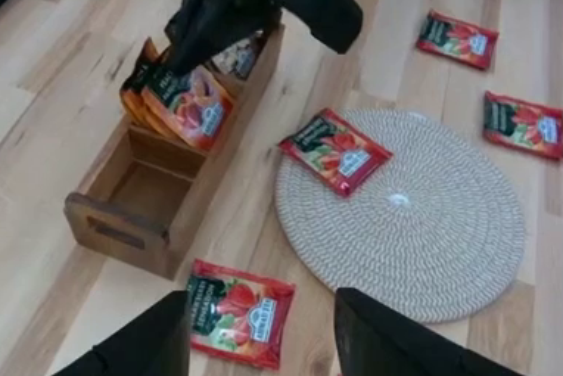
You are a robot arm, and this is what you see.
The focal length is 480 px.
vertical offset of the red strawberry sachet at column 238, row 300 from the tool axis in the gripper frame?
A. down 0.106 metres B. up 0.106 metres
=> A
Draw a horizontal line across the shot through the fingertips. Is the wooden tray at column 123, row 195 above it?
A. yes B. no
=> A
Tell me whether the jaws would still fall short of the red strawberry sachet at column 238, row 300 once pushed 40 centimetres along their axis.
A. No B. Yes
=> A
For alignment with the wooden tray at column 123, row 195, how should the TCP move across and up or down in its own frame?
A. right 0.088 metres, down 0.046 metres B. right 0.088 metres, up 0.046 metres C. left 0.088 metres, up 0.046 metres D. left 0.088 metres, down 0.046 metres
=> D
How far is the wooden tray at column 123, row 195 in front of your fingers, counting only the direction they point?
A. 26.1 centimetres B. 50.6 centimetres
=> A
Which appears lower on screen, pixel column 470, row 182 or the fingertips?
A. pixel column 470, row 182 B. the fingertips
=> B
